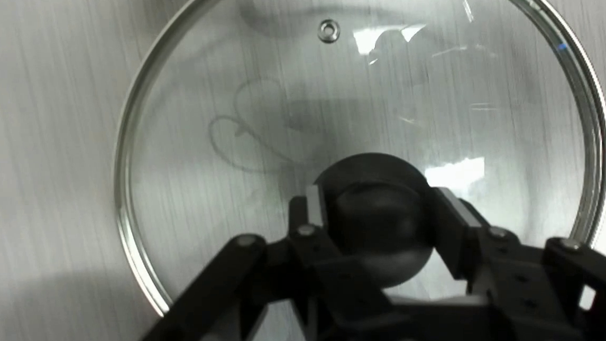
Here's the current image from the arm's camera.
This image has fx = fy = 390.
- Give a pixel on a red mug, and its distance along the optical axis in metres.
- I can't find the red mug in this picture.
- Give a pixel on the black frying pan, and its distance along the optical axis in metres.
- This photo doesn't show any black frying pan.
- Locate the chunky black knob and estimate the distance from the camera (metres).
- <380, 220>, 0.15 m
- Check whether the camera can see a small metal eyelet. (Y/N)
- Y.
